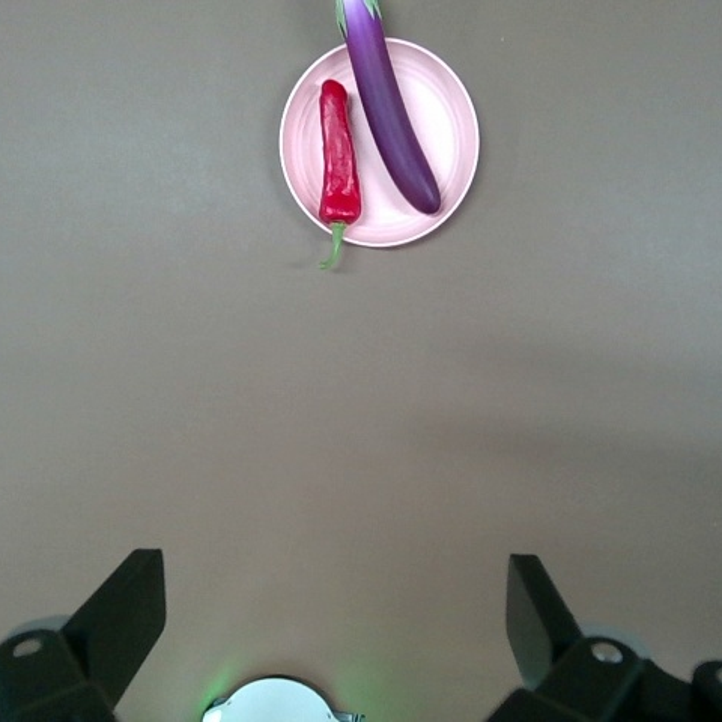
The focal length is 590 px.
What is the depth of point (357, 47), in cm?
52.2
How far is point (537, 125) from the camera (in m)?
0.594
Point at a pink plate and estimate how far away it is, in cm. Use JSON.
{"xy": [436, 98], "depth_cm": 57.6}
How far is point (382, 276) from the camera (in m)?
0.627
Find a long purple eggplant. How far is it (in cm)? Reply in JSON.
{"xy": [417, 194], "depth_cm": 57.2}
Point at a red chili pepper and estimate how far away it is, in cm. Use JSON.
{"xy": [340, 209], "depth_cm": 57.6}
